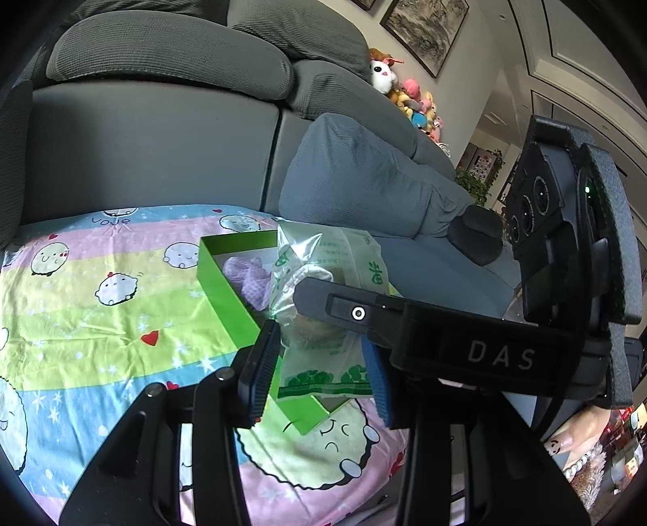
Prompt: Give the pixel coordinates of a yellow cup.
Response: not in the image

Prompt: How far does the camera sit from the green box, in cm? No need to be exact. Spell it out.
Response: twenty-six centimetres

